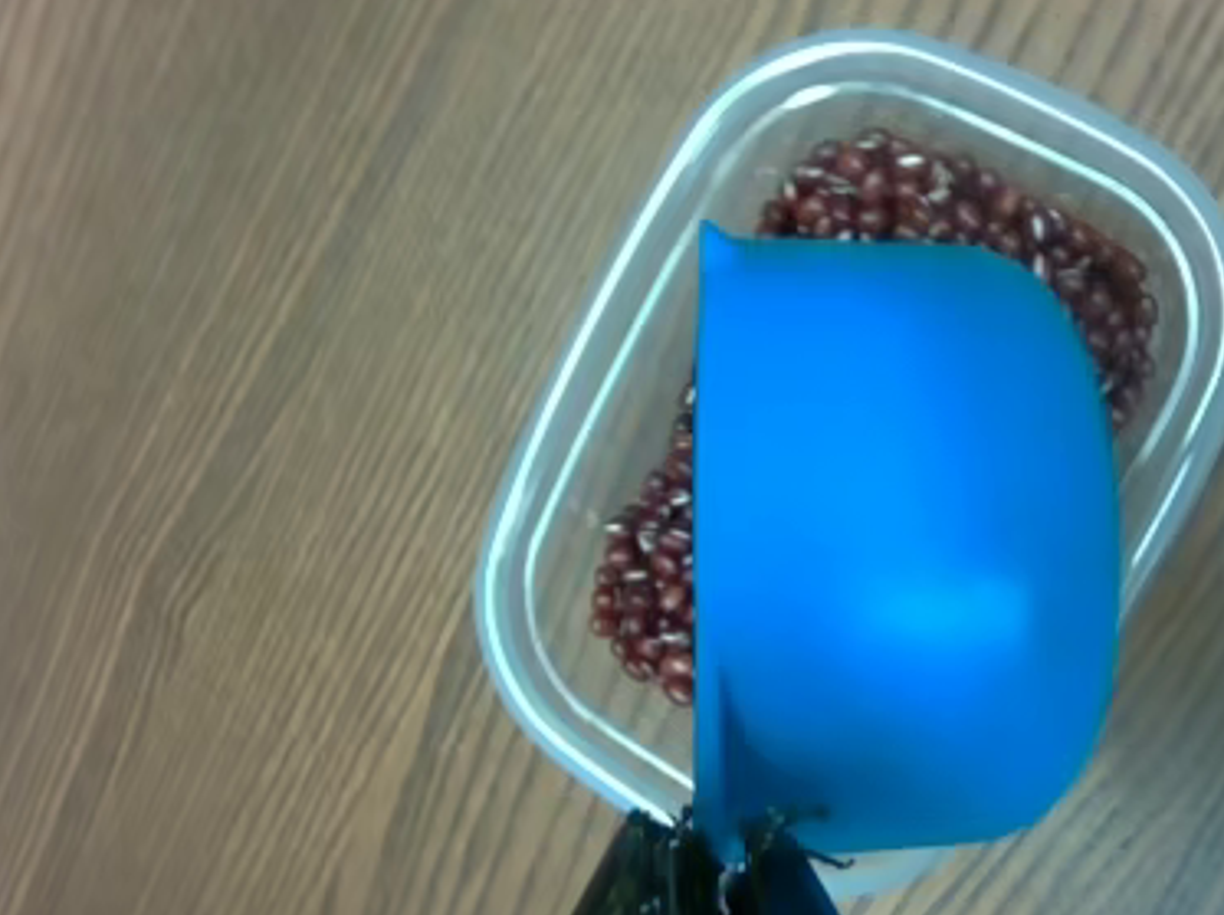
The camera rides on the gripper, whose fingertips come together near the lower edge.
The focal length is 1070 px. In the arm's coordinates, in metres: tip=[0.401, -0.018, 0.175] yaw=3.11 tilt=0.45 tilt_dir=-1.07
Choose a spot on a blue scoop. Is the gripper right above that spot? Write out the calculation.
Blue scoop: at (910, 575)
Where the gripper would land: (913, 596)
Gap right in the image ≈ 0.014 m
Gap up in the image ≈ 0.026 m
Image right, in the arm's axes = (cos(yaw), sin(yaw)) = (cos(3.11), sin(3.11)) = (-1.000, 0.032)
Image up, in the arm's axes = (-sin(yaw), cos(yaw)) = (-0.032, -1.000)
Move = gap right × image right + gap up × image up = 0.014 × (-1.000, 0.032) + 0.026 × (-0.032, -1.000) = (-0.015, -0.026) m
Goal = tip + move = (0.401, -0.018) + (-0.015, -0.026) = (0.386, -0.044) m
Length of the move = √((-0.015)² + (-0.026)²) = 0.030 m
Lined up (within 0.02 m)? 0.030 ≥ 0.02, so no
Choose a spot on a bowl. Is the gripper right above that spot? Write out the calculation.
Bowl: at (835, 83)
Where the gripper would land: (913, 596)
Gap right in the image ≈ -0.010 m
Gap up in the image ≈ 0.110 m
Image right, in the arm's axes = (cos(yaw), sin(yaw)) = (cos(3.11), sin(3.11)) = (-1.000, 0.032)
Image up, in the arm's axes = (-sin(yaw), cos(yaw)) = (-0.032, -1.000)
Move = gap right × image right + gap up × image up = -0.010 × (-1.000, 0.032) + 0.110 × (-0.032, -1.000) = (0.006, -0.110) m
Goal = tip + move = (0.401, -0.018) + (0.006, -0.110) = (0.407, -0.128) m
Length of the move = √(0.006² + (-0.110)²) = 0.110 m
Lined up (within 0.02 m)? 0.110 ≥ 0.02, so no
